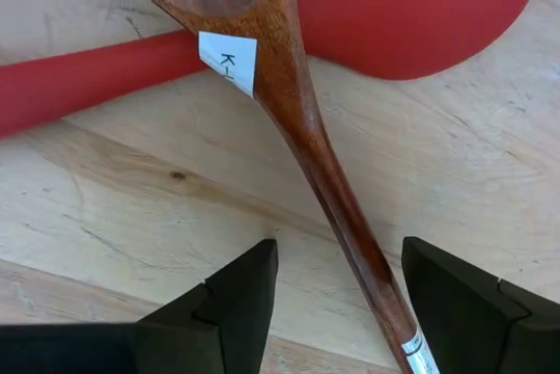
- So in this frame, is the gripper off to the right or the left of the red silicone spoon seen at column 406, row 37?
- Left.
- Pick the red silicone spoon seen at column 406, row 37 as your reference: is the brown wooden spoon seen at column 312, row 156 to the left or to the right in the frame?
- Left.
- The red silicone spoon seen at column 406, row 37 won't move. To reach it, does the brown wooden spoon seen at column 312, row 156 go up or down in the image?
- Up.
